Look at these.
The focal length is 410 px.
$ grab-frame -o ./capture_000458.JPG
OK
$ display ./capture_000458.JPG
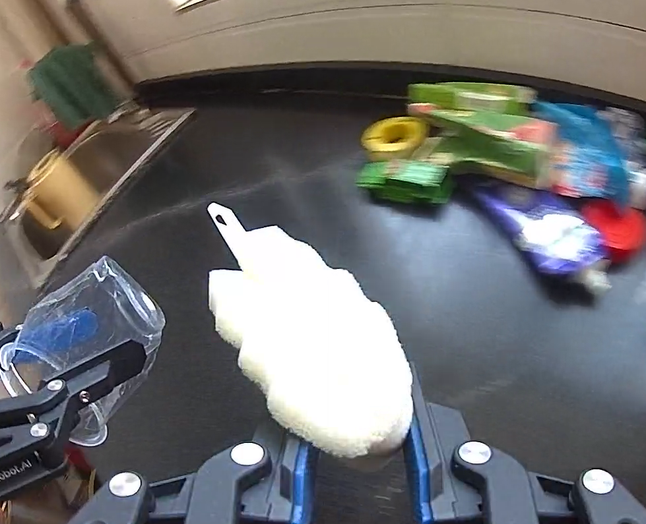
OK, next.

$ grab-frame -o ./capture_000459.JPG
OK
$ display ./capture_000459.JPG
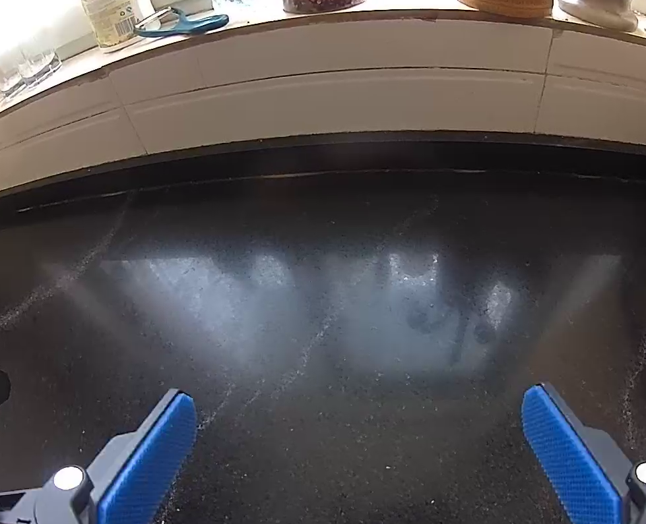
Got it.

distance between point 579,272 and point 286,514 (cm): 31.1
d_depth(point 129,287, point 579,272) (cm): 7.5
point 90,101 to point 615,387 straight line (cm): 59.0
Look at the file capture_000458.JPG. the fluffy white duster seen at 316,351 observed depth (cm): 8.1
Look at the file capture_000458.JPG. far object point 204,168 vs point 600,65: point 204,168
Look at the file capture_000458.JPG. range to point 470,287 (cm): 27.0
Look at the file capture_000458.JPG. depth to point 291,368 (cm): 7.9
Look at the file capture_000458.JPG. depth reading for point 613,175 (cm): 22.3
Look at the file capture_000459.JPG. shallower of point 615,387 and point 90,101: point 615,387
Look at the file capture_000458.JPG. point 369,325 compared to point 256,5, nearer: point 369,325
